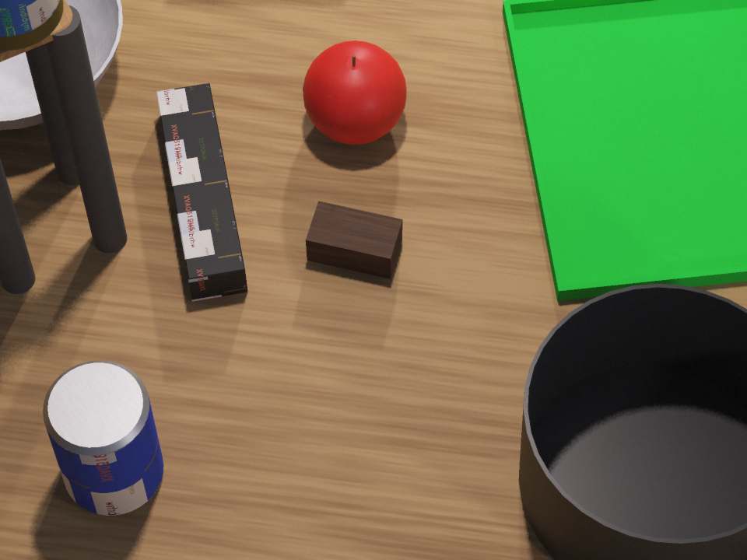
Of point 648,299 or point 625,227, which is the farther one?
point 625,227

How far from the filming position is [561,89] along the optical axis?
5.438 feet

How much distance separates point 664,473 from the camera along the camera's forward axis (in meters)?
1.48

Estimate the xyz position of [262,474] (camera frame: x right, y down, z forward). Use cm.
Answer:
(-8.2, 14.4, 148.5)

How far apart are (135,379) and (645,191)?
0.46m

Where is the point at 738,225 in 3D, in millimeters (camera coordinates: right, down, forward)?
(288, -43, 1588)

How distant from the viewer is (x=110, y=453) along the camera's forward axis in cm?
137.9

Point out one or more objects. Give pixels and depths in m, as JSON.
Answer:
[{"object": "box", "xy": [201, 193], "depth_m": 1.570}]

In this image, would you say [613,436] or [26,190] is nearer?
[613,436]

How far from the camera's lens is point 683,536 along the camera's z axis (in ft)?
4.77

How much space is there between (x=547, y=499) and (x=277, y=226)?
347 mm

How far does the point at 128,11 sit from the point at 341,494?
1.593ft

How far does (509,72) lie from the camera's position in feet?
5.48

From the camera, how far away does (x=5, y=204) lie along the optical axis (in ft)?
4.80

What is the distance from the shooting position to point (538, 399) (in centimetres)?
147.1

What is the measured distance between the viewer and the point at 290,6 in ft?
5.60

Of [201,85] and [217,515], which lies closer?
[217,515]

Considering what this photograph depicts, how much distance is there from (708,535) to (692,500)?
0.03 meters
